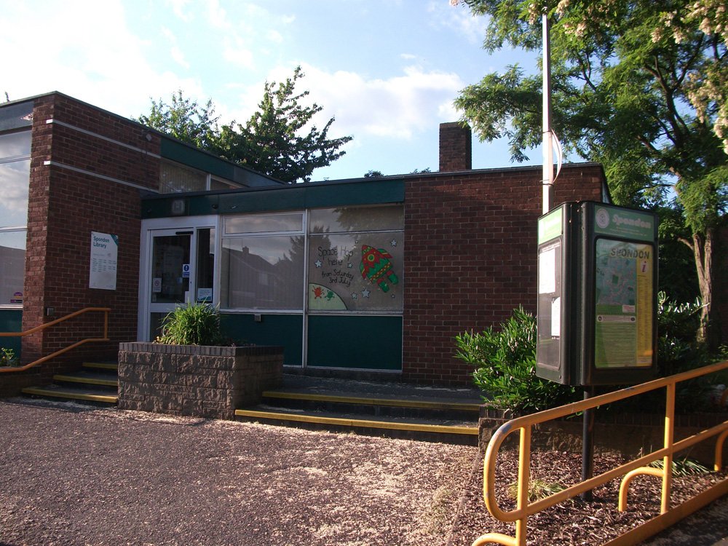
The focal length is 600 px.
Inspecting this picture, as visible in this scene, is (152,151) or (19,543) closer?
(19,543)

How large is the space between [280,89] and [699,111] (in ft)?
64.1

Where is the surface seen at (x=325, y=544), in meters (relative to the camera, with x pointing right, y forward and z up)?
(-0.25, 3.88, -1.76)

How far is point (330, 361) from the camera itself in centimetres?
964

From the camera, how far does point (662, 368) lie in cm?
530

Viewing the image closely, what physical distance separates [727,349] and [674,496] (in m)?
5.10

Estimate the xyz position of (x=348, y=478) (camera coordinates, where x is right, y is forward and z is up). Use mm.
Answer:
(-136, 5184, -1784)

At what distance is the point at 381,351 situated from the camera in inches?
367

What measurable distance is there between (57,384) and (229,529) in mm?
7024

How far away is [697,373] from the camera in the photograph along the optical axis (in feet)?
14.5

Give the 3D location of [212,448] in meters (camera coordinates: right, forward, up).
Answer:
(-1.56, 6.15, -1.80)

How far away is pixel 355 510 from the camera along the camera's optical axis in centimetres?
445

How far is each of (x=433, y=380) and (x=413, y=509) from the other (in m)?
4.43

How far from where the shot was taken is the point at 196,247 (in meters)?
10.9

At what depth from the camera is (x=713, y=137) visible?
1421 centimetres

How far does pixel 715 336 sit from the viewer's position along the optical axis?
37.6 feet

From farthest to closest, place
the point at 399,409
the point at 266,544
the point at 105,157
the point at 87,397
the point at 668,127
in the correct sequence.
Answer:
1. the point at 668,127
2. the point at 105,157
3. the point at 87,397
4. the point at 399,409
5. the point at 266,544

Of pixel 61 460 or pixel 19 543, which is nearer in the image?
pixel 19 543

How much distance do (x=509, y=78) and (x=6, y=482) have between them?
60.0ft

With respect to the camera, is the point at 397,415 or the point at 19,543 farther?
the point at 397,415

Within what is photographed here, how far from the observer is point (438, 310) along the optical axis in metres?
8.90

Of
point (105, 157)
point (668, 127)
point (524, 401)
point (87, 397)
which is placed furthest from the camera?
point (668, 127)

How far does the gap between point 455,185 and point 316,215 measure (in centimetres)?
244
